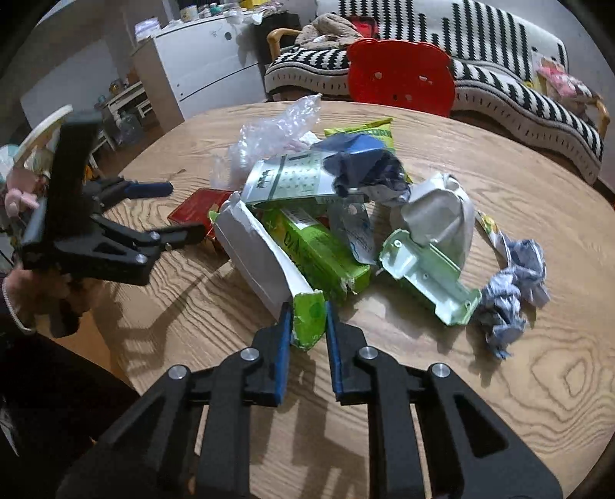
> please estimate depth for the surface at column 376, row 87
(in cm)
55.2 cm
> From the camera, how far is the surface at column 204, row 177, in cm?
30.5 cm
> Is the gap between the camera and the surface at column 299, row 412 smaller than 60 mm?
No
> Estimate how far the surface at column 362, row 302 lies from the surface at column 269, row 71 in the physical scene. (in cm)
121.1 cm
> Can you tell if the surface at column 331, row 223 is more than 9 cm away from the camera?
Yes
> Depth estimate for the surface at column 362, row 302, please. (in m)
0.165 m
